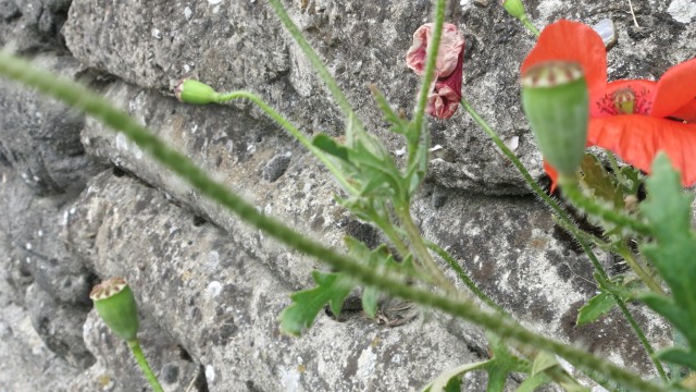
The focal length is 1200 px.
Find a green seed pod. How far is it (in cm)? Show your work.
Position in the image: (557, 112)
Edge pixels: (548, 61), (569, 180)
Apparent span = √((569 - 548)² + (180 - 61)²) = 121 px
True span ≈ 1.8 cm
Distance = focal length × true span / apparent span = 1200 × 1.8 / 121 = 17.9 cm
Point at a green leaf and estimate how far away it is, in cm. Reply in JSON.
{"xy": [690, 288], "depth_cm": 17.9}
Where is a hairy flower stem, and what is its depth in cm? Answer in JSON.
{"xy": [276, 228], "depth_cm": 15.7}
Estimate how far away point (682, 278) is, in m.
0.178
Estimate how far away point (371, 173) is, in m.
0.223
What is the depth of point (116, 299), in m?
0.297
